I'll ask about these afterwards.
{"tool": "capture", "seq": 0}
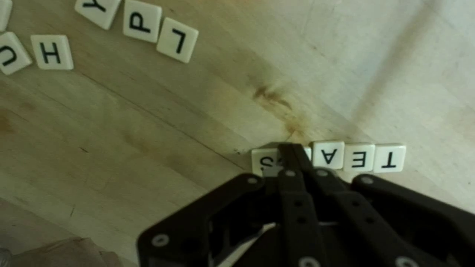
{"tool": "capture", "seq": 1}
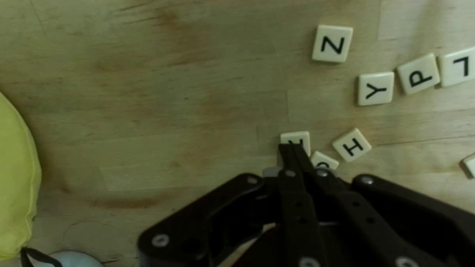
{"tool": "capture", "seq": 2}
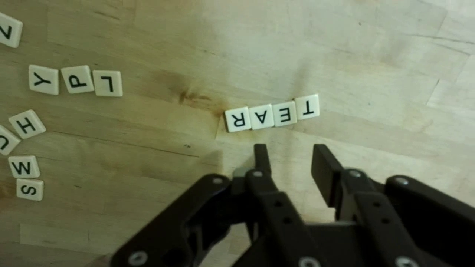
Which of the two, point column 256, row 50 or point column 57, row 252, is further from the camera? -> point column 57, row 252
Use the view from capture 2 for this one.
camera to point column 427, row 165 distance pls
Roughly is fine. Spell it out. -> twenty-five centimetres
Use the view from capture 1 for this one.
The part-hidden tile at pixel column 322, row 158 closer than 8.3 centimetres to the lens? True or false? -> false
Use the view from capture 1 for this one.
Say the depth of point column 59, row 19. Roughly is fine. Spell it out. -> sixteen centimetres
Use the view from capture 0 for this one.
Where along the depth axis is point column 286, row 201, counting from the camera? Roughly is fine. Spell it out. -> ten centimetres
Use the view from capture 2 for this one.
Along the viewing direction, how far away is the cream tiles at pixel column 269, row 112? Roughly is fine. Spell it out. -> twenty-two centimetres
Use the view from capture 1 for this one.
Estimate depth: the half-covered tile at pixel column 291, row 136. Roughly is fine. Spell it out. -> eighteen centimetres
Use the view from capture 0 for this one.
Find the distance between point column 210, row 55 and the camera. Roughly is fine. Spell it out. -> fifteen centimetres
